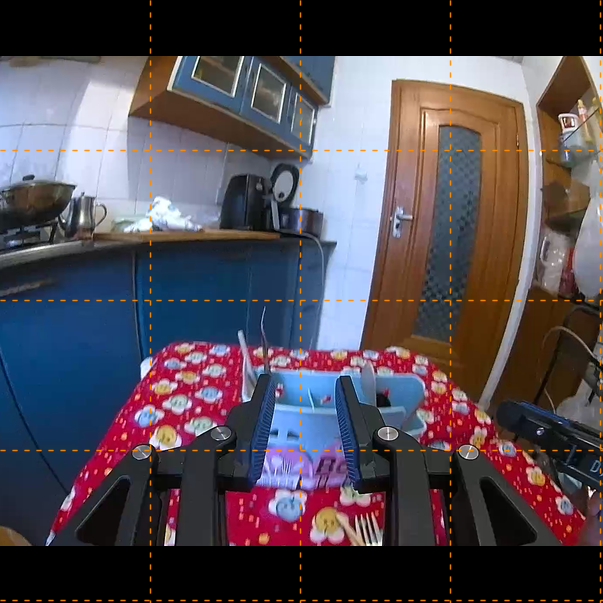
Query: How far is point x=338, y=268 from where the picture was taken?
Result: 5.4 feet
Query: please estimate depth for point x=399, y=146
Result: 4.3 feet
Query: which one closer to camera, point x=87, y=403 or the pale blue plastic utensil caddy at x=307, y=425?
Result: the pale blue plastic utensil caddy at x=307, y=425
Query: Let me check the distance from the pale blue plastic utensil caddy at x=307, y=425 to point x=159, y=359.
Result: 1.2 feet
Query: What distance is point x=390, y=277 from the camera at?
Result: 4.8 feet
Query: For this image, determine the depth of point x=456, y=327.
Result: 4.5 feet
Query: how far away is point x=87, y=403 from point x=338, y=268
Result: 4.8 feet
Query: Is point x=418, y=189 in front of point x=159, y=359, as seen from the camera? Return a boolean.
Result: false
